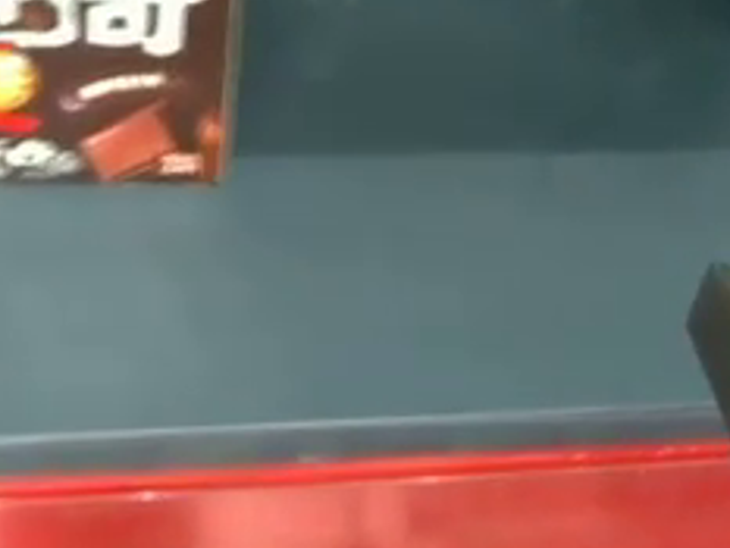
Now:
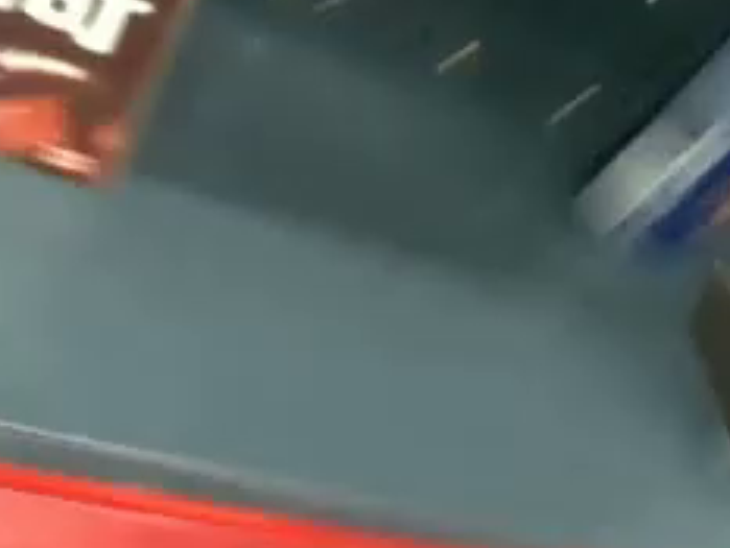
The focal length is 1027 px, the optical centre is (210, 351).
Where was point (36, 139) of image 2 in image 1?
[141, 155]
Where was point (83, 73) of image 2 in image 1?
[162, 78]
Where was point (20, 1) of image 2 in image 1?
[83, 33]
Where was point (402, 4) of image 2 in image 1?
out of view
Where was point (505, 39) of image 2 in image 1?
out of view
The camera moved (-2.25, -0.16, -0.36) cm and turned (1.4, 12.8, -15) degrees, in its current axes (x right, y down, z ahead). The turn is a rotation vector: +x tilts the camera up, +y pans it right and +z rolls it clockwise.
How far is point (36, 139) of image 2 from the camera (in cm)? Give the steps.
In image 1: (141, 155)
Lens distortion: small
Corrected for the turn = (141, 155) rotated by (-1.4, -12.8, 15) degrees = (-41, 132)
Parallax in x = -41 - 36 = -77 px
Pixels from centre = -41 - 210 = -251 px
Depth = (focal length × move right - pixels from centre × move ahead) / parallax = (1027 × (-2.25) - (-251) × (-0.36)) / (-77) = (-2310.75 - 90.36) / (-77) = -2401.11 / (-77) = 31.2 cm
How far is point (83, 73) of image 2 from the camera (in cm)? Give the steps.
In image 1: (162, 78)
Lens distortion: small
Corrected for the turn = (162, 78) rotated by (-1.4, -12.8, 15) degrees = (2, 64)
Parallax in x = 2 - 83 = -81 px
Pixels from centre = 2 - 210 = -208 px
Depth = (focal length × move right - pixels from centre × move ahead) / parallax = (1027 × (-2.25) - (-208) × (-0.36)) / (-81) = (-2310.75 - 74.88) / (-81) = -2385.63 / (-81) = 29.5 cm
